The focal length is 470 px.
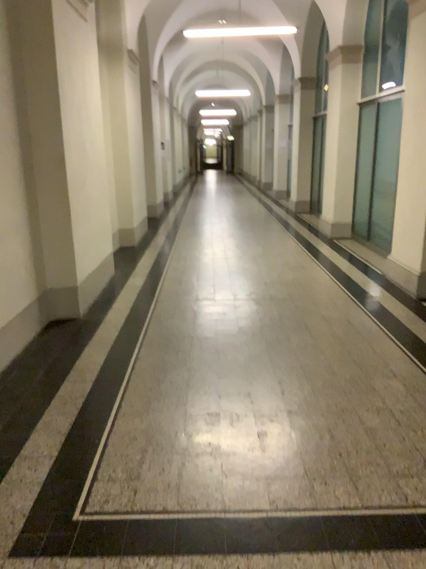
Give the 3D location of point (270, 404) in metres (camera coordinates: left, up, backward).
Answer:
(-0.36, -0.77, -2.90)

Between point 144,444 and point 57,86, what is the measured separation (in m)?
3.06

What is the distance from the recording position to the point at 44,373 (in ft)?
11.0

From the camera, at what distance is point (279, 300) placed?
4812mm

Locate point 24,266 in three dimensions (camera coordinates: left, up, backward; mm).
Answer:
(1465, 90, -3705)

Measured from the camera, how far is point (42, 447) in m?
2.49

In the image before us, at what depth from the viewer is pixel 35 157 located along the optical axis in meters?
3.91

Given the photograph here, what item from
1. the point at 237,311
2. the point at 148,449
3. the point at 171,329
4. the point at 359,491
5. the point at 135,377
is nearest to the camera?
the point at 359,491

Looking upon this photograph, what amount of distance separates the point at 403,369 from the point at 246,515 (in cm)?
182

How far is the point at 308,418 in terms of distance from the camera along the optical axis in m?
2.74

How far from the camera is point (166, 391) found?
3.07 metres

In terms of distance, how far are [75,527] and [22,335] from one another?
2021mm

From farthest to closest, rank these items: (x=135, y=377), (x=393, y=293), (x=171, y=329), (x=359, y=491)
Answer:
(x=393, y=293) > (x=171, y=329) > (x=135, y=377) > (x=359, y=491)

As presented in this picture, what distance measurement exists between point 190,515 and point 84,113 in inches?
153

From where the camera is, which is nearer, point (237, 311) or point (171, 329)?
point (171, 329)

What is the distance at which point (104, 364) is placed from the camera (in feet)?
11.4

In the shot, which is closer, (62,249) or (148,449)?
(148,449)

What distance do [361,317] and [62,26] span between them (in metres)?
3.65

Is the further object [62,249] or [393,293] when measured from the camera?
[393,293]

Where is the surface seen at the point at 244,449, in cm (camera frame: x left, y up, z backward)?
(-17, -89, -247)

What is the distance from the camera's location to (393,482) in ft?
7.21

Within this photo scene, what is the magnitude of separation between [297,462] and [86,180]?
11.4ft

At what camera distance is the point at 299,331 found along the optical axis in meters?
4.03
